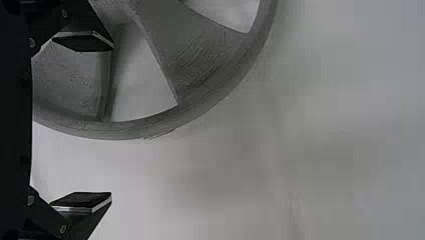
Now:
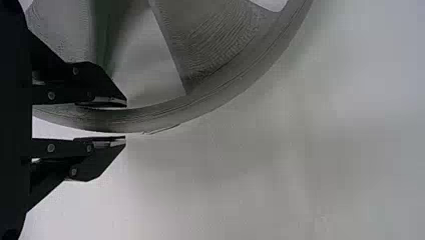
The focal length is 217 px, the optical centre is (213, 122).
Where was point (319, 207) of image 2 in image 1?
[294, 190]
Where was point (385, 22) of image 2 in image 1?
[338, 33]
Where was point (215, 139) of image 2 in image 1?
[204, 140]
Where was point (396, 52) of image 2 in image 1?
[349, 57]
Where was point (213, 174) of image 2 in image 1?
[204, 169]
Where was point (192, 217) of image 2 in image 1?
[190, 206]
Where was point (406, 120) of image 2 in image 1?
[361, 113]
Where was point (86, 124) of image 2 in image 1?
[100, 134]
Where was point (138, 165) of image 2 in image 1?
[142, 166]
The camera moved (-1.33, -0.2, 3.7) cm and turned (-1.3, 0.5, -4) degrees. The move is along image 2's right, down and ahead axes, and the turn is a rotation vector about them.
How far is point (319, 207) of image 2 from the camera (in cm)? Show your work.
In image 1: (294, 190)
Lens distortion: small
Without the rotation = (294, 190) rotated by (1.3, -0.5, 4) degrees = (287, 190)
Shift in x = 287 − 319 = -32 px
Pixels from centre = 287 − 213 = 74 px
Depth = (focal length × move right − pixels from centre × move ahead) ÷ shift = (217 × (-1.33) − 74 × 3.7) ÷ (-32) = (-288.61 − 273.8) ÷ (-32) = -562.41 ÷ (-32) = 17.6 cm
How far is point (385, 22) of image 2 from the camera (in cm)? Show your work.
In image 1: (338, 33)
Lens distortion: small
Without the rotation = (338, 33) rotated by (1.3, -0.5, 4) degrees = (343, 37)
Shift in x = 343 − 385 = -42 px
Pixels from centre = 343 − 213 = 130 px
Depth = (focal length × move right − pixels from centre × move ahead) ÷ shift = (217 × (-1.33) − 130 × 3.7) ÷ (-42) = (-288.61 − 481) ÷ (-42) = -769.61 ÷ (-42) = 18.3 cm
